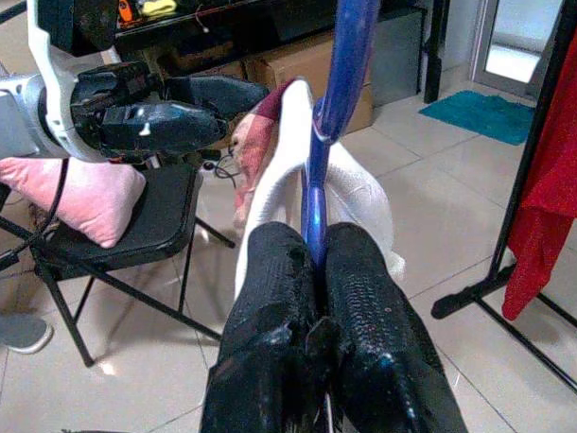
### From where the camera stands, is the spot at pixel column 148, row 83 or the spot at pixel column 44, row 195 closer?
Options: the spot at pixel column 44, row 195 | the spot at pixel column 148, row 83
the spot at pixel column 148, row 83

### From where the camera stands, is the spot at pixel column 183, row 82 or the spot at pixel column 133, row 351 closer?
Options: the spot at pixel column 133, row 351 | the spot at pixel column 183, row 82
the spot at pixel column 183, row 82

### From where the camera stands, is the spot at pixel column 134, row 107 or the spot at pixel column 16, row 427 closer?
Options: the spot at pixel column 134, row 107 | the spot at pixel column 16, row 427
the spot at pixel column 134, row 107

